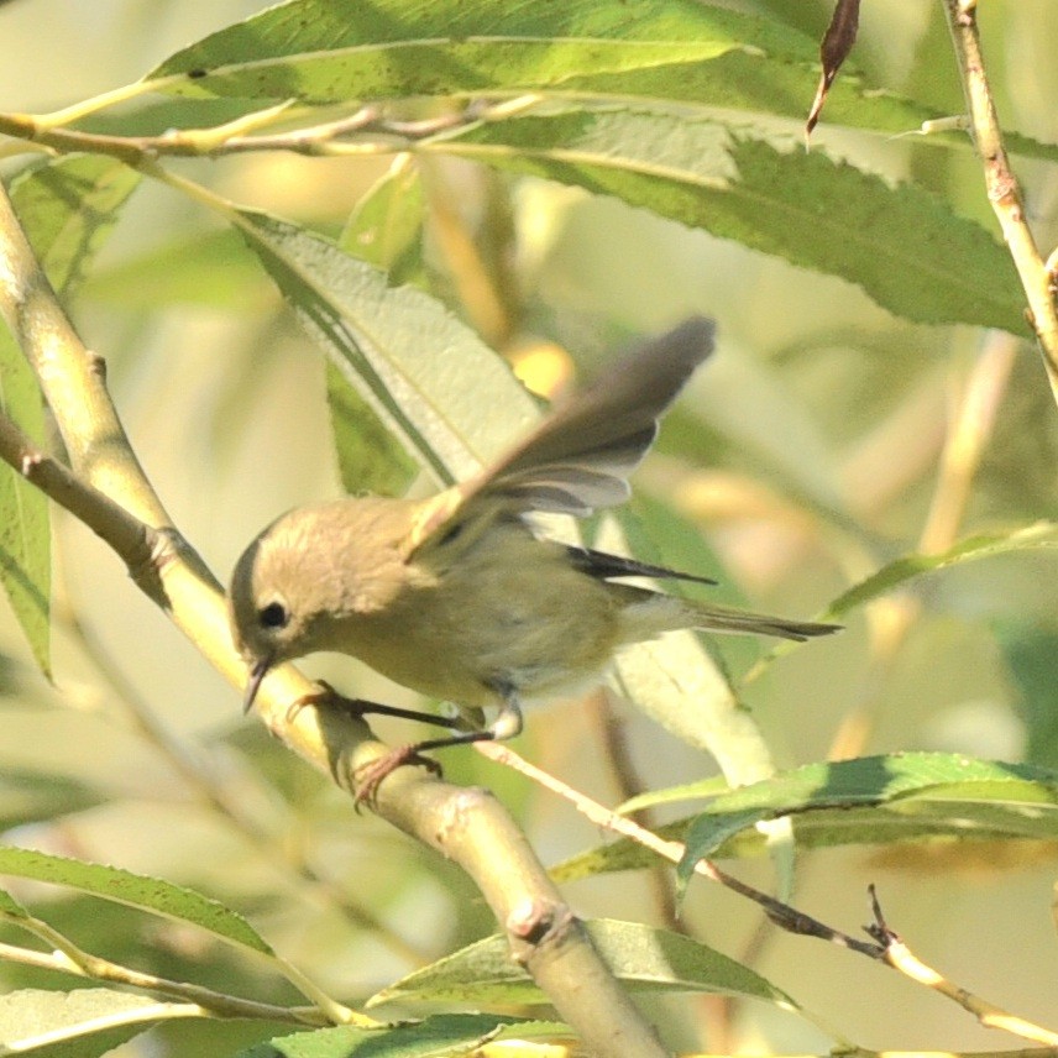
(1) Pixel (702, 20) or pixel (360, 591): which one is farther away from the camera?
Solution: pixel (360, 591)
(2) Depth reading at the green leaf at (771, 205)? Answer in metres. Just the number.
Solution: 0.408
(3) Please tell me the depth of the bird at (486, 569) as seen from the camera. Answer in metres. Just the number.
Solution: 0.468
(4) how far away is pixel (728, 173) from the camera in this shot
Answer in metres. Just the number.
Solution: 0.411
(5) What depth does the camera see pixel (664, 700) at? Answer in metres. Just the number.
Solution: 0.410
